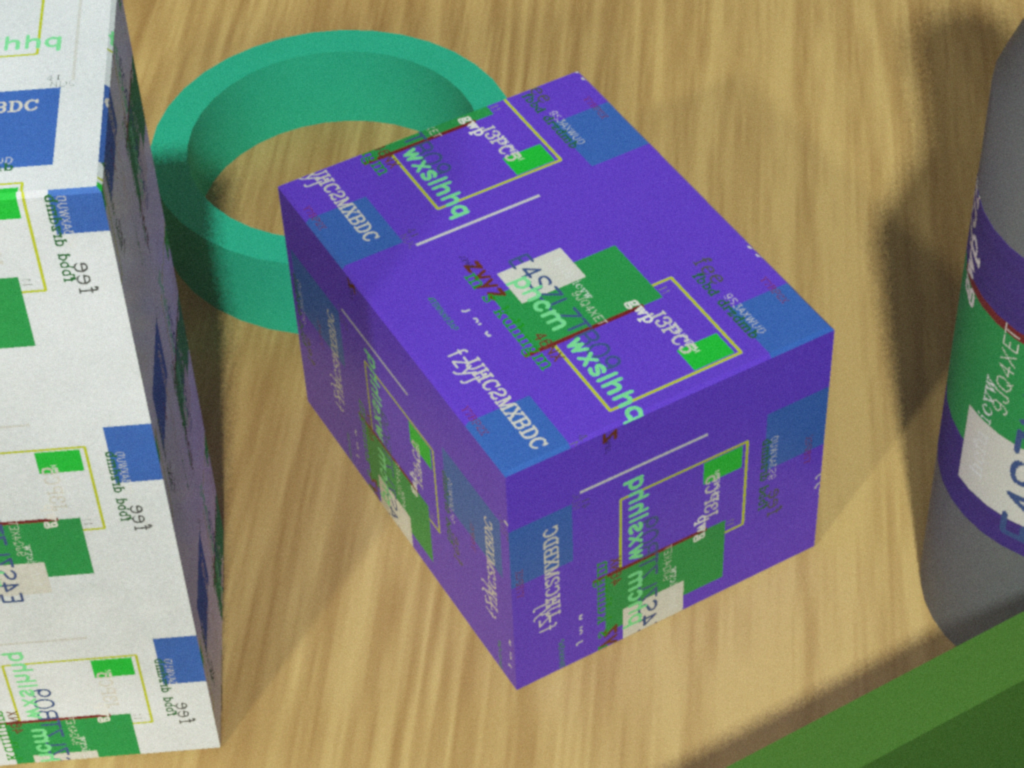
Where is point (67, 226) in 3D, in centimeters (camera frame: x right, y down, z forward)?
(-7.4, -2.6, 37.6)

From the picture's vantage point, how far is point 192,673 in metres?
0.463

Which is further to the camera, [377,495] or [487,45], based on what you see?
[487,45]

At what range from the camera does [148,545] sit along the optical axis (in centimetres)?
43.4

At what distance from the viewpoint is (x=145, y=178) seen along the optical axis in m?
0.431

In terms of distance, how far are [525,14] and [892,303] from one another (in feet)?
0.513

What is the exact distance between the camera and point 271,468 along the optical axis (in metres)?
0.539

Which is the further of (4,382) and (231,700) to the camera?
(231,700)

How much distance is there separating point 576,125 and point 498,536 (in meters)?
0.107

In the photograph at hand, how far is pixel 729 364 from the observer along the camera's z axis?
460 millimetres

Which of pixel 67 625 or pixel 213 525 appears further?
pixel 213 525

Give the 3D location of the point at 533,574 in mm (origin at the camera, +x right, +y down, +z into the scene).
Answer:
(4, 39, 466)

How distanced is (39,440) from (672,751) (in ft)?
0.501

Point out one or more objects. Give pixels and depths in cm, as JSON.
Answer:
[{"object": "box", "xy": [558, 371], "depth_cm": 46.0}]

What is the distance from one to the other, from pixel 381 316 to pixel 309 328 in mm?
56

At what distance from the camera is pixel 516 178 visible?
503 mm

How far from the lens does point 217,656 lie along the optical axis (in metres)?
0.491

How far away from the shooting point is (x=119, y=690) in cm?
46.6
